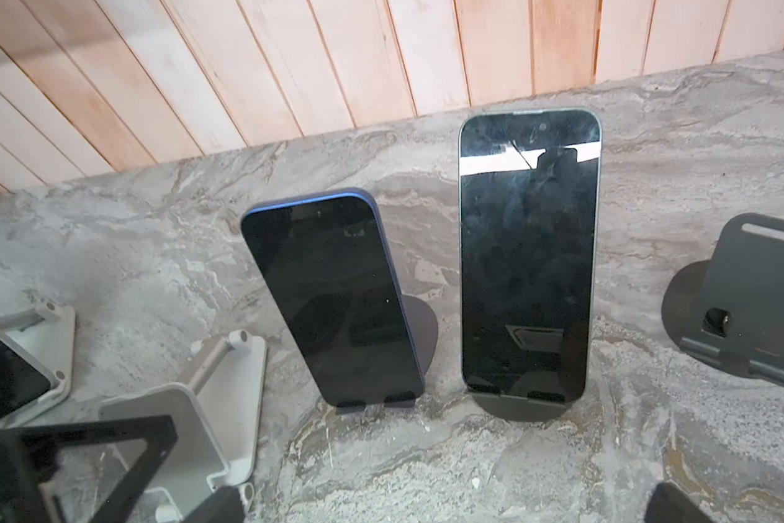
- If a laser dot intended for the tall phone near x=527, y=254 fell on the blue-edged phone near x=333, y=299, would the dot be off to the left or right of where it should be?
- Left.
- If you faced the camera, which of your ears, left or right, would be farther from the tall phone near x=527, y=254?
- Right.
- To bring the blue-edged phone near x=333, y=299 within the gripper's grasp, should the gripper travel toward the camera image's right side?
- No.
